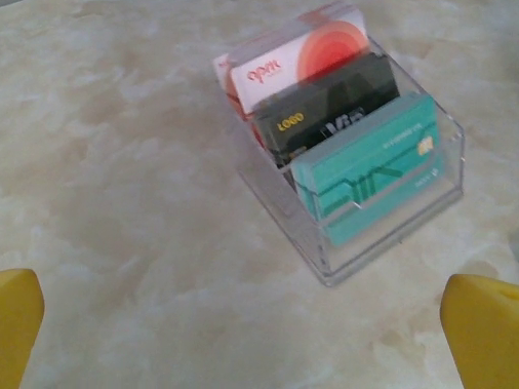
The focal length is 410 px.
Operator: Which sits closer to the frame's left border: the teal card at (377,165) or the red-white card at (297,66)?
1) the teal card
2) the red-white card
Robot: 2)
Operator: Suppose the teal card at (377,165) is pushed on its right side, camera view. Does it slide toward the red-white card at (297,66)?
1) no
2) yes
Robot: 2)
